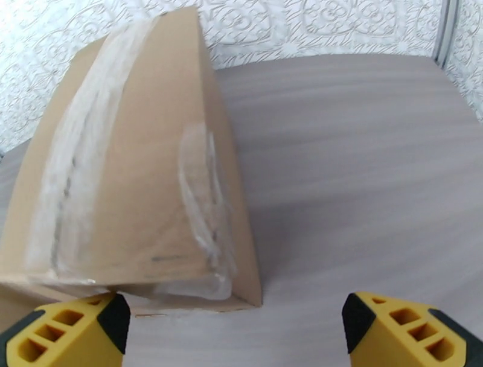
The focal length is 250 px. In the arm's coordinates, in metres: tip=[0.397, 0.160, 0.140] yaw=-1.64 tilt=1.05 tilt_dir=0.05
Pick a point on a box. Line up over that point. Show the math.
Box: pixel (128, 199)
Spot straight below the gripper: (272, 317)
Error right in the picture ≈ -0.036 m
Error up in the picture ≈ 0.036 m
Picture right, in the arm's axes = (cos(yaw), sin(yaw)) = (cos(-1.64), sin(-1.64)) = (-0.069, -0.998)
Picture up, in the arm's axes = (-sin(yaw), cos(yaw)) = (0.998, -0.069)
Move = error right * picture right + error up * picture up = -0.036 * (-0.069, -0.998) + 0.036 * (0.998, -0.069) = (0.038, 0.033) m
Target = tip + move = (0.397, 0.160) + (0.038, 0.033) = (0.435, 0.193) m
Distance to move = sqrt(0.038^2 + 0.033^2) = 0.050 m
Already lined up (within 0.02 m)? 0.050 >= 0.02, so no
